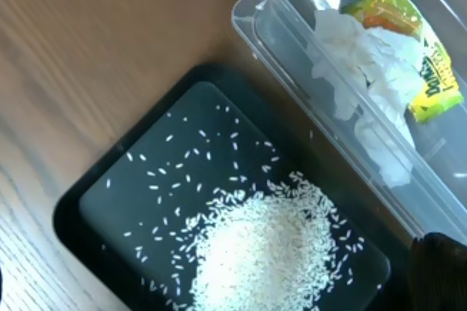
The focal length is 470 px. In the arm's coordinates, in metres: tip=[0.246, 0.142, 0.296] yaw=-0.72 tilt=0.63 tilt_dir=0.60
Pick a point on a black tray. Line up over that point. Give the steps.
Black tray: pixel (213, 103)
Spot straight below the gripper: (135, 188)
Gap right in the picture ~ 0.067 m
Gap up in the picture ~ 0.074 m
Picture right, in the arm's axes = (cos(yaw), sin(yaw)) = (cos(-0.72), sin(-0.72)) = (0.752, -0.659)
Picture up, in the arm's axes = (-sin(yaw), cos(yaw)) = (0.659, 0.752)
Move = gap right * picture right + gap up * picture up = 0.067 * (0.752, -0.659) + 0.074 * (0.659, 0.752) = (0.099, 0.011) m
New position = tip + move = (0.246, 0.142) + (0.099, 0.011) = (0.345, 0.153) m
Length of the move = sqrt(0.099**2 + 0.011**2) = 0.100 m
Lined up before the move (within 0.02 m)? 0.100 >= 0.02, so no
